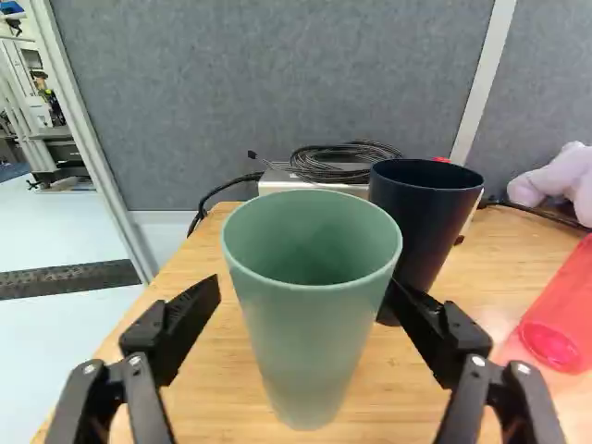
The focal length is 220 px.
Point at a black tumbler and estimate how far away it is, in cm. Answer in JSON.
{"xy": [430, 196], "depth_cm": 15.4}
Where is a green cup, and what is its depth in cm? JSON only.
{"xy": [311, 254], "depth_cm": 16.7}
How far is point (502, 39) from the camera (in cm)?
39.8
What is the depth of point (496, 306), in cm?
27.1
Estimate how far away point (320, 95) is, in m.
0.461
